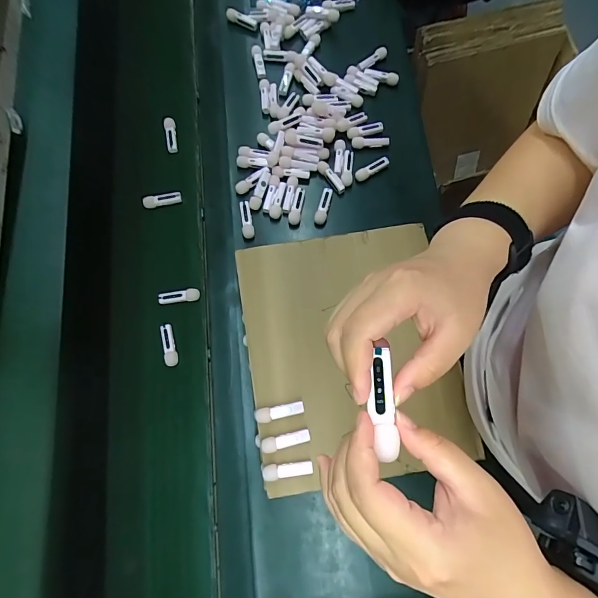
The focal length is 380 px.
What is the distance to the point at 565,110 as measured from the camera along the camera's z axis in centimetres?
27.5

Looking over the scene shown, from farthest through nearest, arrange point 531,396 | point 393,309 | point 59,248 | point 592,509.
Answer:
point 59,248 → point 531,396 → point 592,509 → point 393,309

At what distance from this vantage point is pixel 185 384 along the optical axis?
1.910 feet

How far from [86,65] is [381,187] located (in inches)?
23.62

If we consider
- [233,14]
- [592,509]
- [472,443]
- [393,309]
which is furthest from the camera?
[233,14]

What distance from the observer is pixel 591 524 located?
0.232 meters

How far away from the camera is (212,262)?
2.019 ft

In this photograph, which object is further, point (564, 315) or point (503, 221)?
point (503, 221)

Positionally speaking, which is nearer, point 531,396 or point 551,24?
point 531,396

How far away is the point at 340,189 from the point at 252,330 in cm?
29.4

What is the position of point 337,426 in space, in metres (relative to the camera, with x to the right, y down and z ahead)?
(0.052, 0.175, 0.516)

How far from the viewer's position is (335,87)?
0.696 metres

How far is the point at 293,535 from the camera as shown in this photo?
0.523 metres

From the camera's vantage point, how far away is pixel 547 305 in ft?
0.867

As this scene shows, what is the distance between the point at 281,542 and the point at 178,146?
0.665m

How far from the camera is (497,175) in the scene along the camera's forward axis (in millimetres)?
322

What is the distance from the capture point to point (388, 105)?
0.681 meters

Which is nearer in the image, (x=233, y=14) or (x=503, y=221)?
(x=503, y=221)

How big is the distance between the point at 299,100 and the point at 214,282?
0.376 m

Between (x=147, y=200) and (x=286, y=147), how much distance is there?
25.6cm

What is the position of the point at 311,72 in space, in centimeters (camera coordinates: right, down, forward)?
(2.3, -41.7, 69.3)

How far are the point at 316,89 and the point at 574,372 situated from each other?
2.114ft

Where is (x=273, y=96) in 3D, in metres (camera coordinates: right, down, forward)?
(-0.047, -0.376, 0.700)
